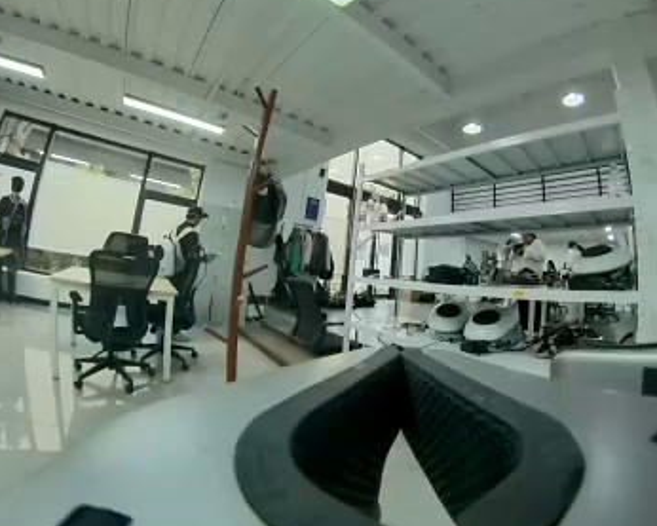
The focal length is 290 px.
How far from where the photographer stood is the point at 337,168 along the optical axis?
5650 millimetres

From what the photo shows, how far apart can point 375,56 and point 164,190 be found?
13.170ft

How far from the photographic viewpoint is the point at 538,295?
1.118 m

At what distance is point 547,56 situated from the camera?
1.324 m

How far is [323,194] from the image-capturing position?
5494mm

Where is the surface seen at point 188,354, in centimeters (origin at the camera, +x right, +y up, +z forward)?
(-147.1, -97.1, 299.1)

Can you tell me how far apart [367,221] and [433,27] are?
1.554 m

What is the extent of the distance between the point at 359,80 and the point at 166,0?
177.7 cm

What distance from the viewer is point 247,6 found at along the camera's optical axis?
5.214ft

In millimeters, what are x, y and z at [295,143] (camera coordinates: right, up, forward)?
(-520, 1687, 3909)

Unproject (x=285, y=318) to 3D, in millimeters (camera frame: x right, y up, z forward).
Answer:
(-665, -853, 4553)

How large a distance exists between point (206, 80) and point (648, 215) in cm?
384.9

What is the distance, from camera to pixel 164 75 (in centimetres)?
241.2

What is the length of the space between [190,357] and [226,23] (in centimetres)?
305.2

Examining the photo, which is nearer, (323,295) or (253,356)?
(253,356)

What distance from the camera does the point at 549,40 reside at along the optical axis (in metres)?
1.281

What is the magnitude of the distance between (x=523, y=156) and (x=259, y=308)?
4577 mm

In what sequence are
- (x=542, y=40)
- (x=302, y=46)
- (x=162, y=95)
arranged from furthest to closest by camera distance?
1. (x=162, y=95)
2. (x=302, y=46)
3. (x=542, y=40)

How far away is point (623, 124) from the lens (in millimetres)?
807

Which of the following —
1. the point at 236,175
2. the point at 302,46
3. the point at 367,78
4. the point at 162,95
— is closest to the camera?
the point at 302,46

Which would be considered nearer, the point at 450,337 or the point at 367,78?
the point at 450,337

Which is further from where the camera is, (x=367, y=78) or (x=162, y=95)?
(x=162, y=95)

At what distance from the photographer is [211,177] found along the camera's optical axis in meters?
4.510
